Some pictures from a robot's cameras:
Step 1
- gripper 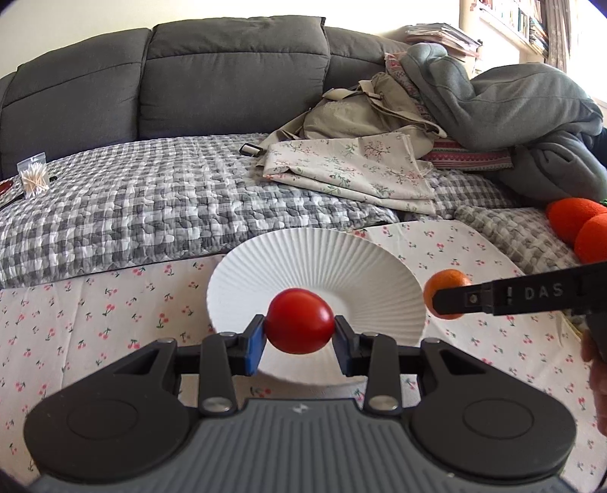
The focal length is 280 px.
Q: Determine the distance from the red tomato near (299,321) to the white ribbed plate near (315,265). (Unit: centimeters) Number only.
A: 20.2
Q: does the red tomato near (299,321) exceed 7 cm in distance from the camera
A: Yes
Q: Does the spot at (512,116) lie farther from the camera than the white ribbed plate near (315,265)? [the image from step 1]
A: Yes
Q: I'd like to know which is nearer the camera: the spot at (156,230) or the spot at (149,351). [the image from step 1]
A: spot at (149,351)
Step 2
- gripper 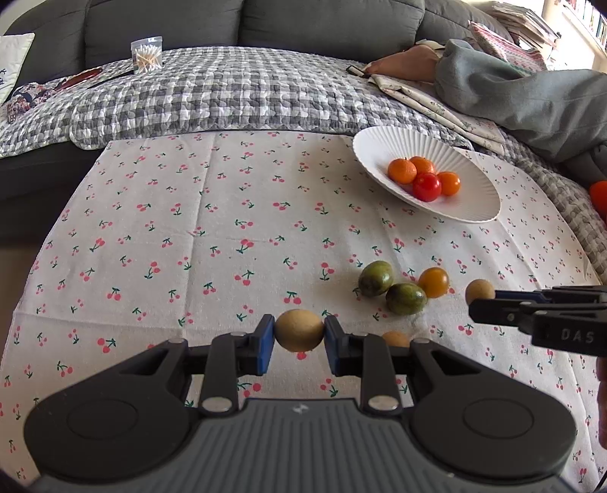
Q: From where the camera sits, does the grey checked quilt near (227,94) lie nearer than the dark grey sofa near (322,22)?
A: Yes
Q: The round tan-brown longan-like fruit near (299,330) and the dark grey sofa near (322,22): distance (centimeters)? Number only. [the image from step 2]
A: 90.6
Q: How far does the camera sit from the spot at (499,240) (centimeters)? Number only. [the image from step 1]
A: 38.9
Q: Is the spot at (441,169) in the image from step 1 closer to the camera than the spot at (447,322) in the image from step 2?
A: No
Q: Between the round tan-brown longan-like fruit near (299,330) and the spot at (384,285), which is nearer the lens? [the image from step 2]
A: round tan-brown longan-like fruit near (299,330)
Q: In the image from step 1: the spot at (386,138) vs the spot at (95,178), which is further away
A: spot at (386,138)
